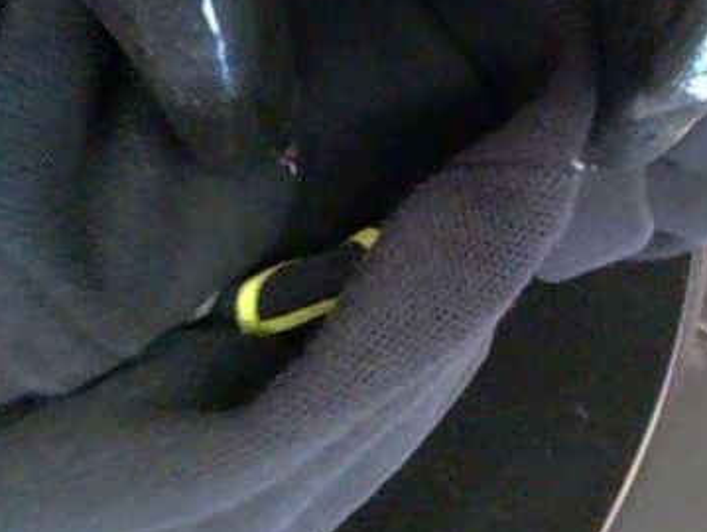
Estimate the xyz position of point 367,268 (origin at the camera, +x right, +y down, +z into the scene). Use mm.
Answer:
(1, 0, 77)

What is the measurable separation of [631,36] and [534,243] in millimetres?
21

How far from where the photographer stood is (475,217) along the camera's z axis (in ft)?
0.239

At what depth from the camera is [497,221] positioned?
0.072m

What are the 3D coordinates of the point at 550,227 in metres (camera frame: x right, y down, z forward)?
(0.019, -0.004, 0.073)

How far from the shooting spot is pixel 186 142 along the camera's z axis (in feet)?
0.271

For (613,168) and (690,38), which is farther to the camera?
(613,168)

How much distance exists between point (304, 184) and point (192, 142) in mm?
23

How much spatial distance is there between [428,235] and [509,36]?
0.097 ft

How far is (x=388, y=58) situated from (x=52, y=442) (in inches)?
2.40

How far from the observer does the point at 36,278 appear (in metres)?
0.077

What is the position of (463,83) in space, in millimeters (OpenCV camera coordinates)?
(14, -24, 98)

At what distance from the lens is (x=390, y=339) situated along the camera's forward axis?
2.90 inches

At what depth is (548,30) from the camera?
0.267 ft

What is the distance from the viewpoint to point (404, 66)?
102 mm

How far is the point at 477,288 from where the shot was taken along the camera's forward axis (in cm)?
7.3

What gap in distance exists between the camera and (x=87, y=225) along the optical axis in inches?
3.09

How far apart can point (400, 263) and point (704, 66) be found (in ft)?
0.106

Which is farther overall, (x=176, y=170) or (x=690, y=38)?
(x=176, y=170)
